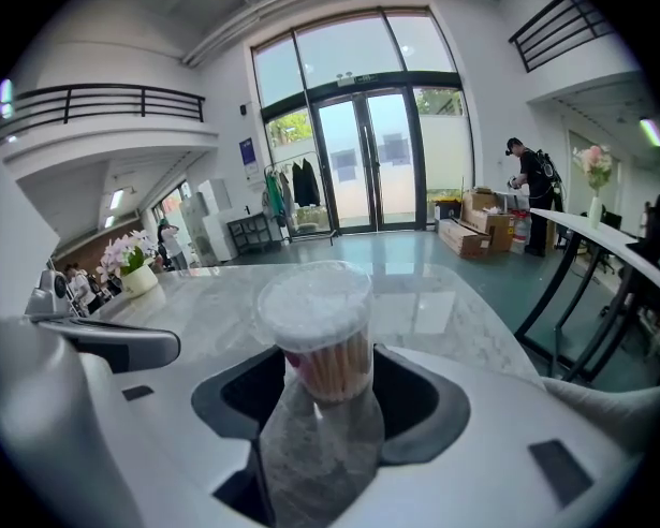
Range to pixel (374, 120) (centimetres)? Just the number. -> 200.8
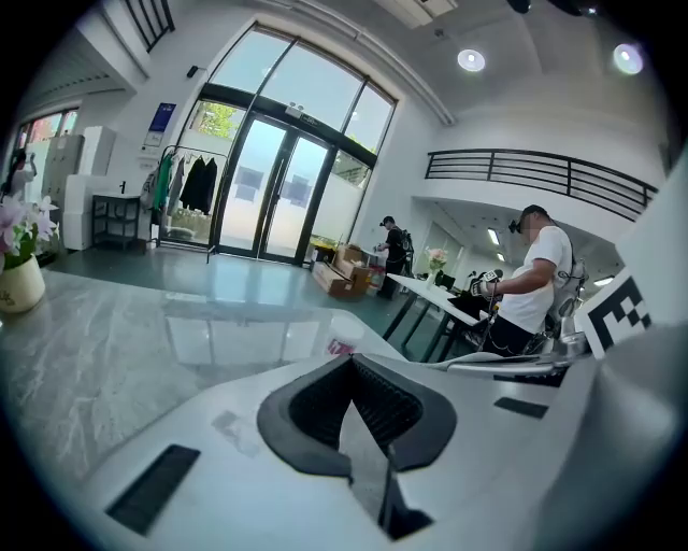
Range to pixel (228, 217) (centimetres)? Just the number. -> 216.4
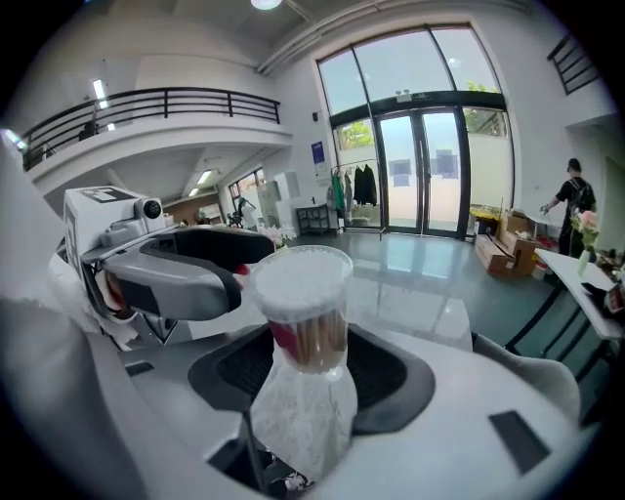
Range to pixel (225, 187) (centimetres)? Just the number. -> 549.8
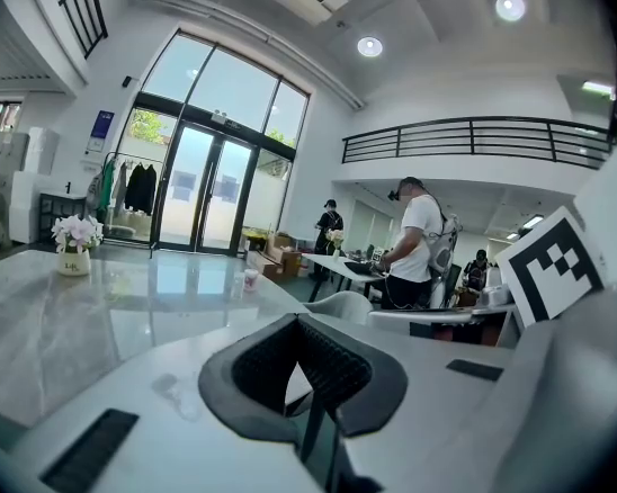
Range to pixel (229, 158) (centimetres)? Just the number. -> 279.9
